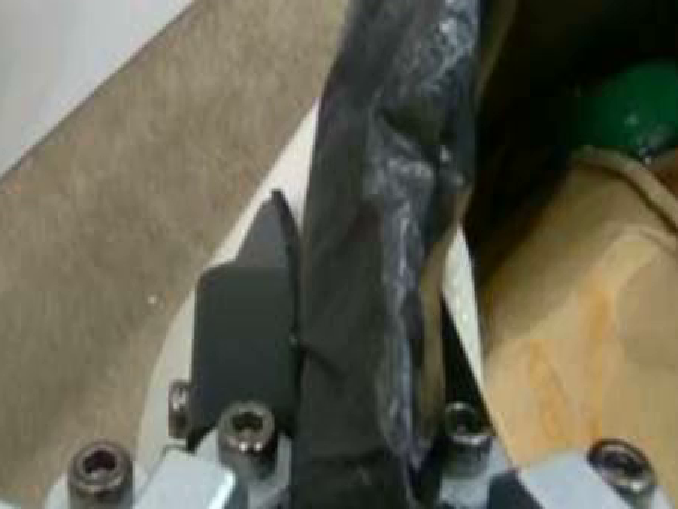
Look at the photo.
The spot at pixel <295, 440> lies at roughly 9.3 cm from the camera.
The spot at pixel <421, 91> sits 9.9 cm from the camera.
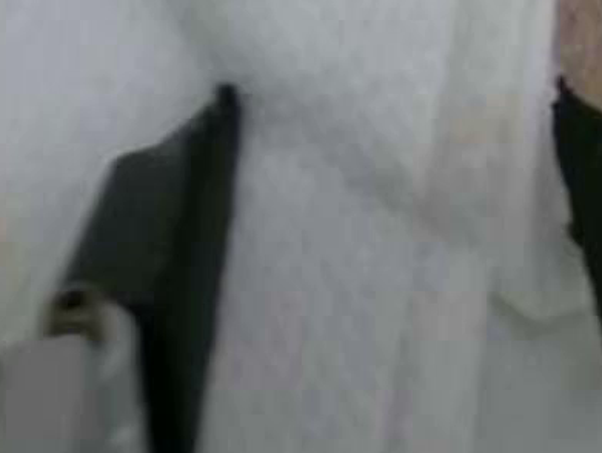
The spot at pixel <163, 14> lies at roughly 12.4 cm from the camera.
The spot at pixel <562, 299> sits 12.7 cm from the camera.
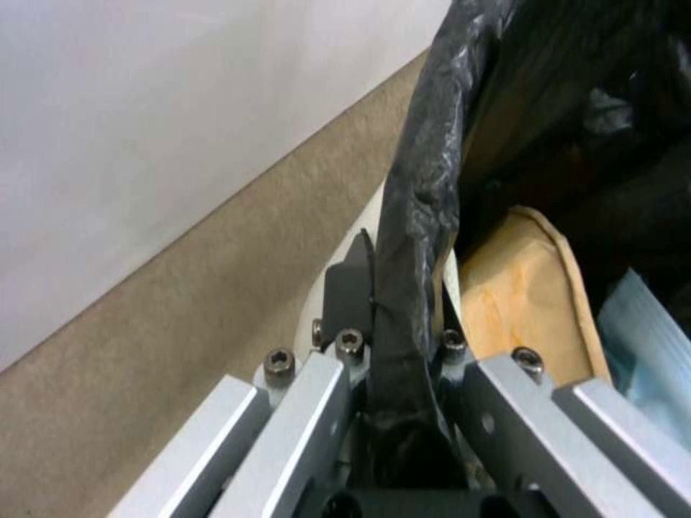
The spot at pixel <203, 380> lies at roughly 43.5 cm from the camera.
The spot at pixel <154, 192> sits 39.4 cm from the camera.
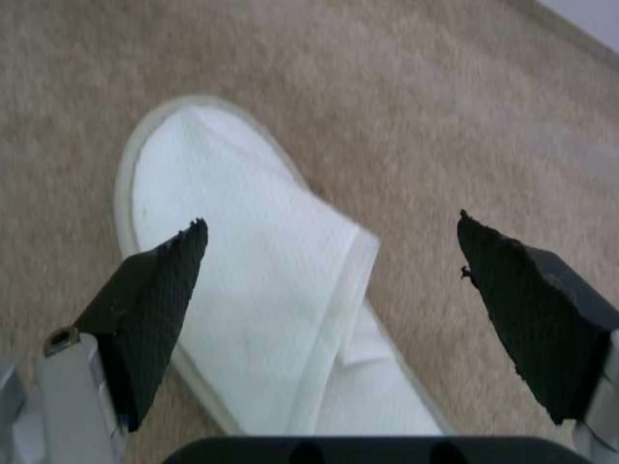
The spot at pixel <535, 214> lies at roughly 33.6 cm from the camera.
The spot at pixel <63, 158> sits 17.5 cm from the camera.
